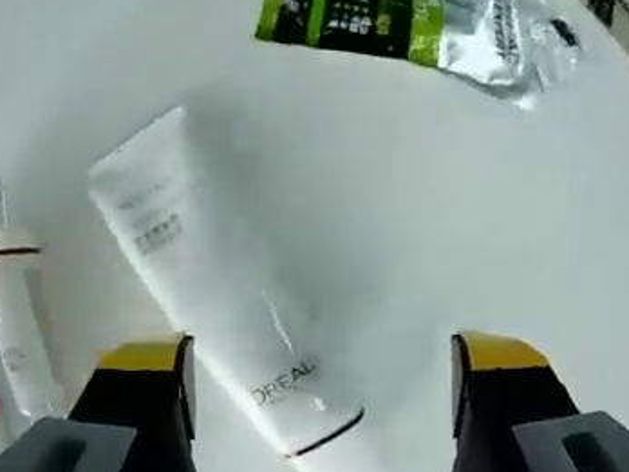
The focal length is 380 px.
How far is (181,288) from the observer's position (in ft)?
0.551

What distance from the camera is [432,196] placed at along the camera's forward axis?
7.08 inches

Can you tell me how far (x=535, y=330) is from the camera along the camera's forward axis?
0.617 ft

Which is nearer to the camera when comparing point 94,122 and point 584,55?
point 94,122

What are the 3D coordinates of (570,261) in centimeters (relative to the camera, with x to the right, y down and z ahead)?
(15.0, 2.1, 19.0)

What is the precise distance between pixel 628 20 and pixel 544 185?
1.795m

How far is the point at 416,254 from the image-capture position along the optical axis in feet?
0.588

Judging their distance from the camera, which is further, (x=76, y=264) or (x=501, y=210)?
(x=501, y=210)

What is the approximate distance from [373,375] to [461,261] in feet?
0.233

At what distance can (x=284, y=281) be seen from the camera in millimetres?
173

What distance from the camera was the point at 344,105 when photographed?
175 mm

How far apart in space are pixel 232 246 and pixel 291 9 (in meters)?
0.121

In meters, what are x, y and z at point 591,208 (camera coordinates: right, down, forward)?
(0.171, -0.009, 0.192)

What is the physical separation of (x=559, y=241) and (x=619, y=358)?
0.378 feet

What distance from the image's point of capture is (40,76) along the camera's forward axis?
0.157 m

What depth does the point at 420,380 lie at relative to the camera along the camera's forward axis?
0.181 m

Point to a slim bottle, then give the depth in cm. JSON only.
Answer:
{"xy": [15, 306], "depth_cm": 13.3}
